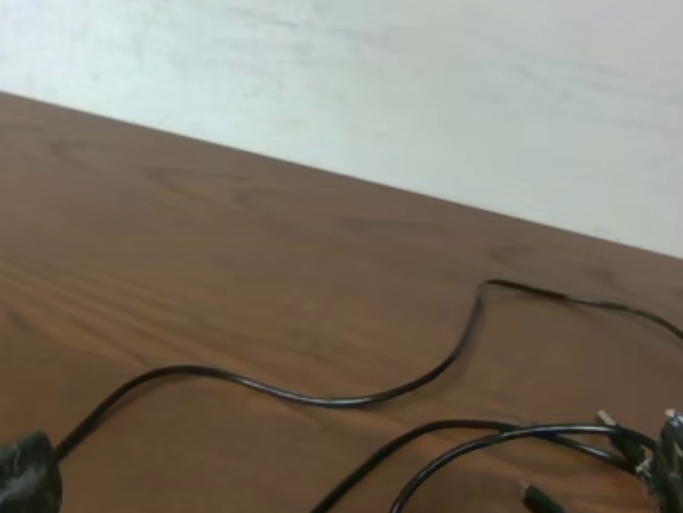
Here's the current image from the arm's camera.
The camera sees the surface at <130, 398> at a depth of 32.1 cm.
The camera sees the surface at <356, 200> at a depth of 57.4 cm.
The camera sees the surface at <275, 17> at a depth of 56.1 cm.
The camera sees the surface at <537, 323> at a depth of 44.2 cm.
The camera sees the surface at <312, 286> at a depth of 44.0 cm.
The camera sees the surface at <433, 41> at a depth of 53.2 cm.
